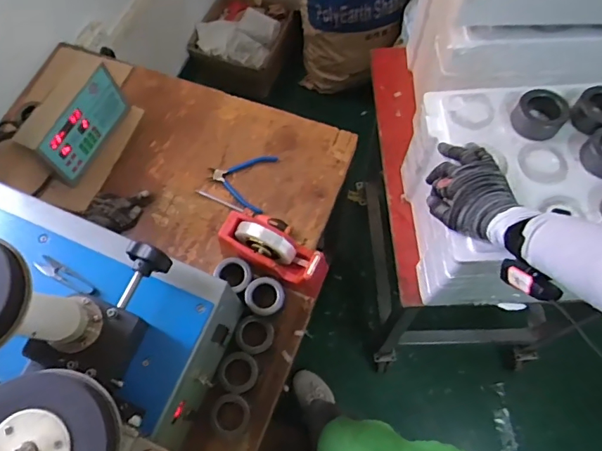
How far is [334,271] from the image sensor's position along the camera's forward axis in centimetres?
163.7

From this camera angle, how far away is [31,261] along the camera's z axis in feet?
2.207

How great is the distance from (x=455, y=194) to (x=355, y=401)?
3.871 feet

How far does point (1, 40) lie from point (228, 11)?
3.229 ft

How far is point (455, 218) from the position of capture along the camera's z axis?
2.041 ft

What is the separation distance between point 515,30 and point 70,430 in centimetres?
74.1

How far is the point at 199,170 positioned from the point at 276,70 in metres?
1.062

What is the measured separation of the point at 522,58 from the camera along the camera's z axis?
71.9 centimetres

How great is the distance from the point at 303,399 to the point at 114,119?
922 mm

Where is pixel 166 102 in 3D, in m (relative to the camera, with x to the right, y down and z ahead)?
(-0.314, -0.285, 1.075)

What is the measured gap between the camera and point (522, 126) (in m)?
0.679

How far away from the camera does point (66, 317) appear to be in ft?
1.782

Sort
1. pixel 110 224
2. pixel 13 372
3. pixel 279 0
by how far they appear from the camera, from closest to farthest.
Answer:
pixel 13 372 → pixel 110 224 → pixel 279 0

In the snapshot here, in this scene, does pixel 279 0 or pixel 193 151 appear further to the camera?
pixel 279 0

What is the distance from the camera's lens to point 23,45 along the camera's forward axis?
3.541 feet

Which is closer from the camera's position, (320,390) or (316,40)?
(320,390)

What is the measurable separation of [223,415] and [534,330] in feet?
3.266

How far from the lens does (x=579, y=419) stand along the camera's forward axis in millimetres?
1431

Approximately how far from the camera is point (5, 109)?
108.4 cm

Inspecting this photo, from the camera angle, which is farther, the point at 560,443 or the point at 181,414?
the point at 560,443

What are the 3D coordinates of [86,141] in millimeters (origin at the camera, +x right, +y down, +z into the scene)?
(-446, -174, 952)

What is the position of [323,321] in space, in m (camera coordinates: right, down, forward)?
(0.075, 0.330, 1.612)

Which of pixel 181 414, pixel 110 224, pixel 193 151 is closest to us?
pixel 181 414
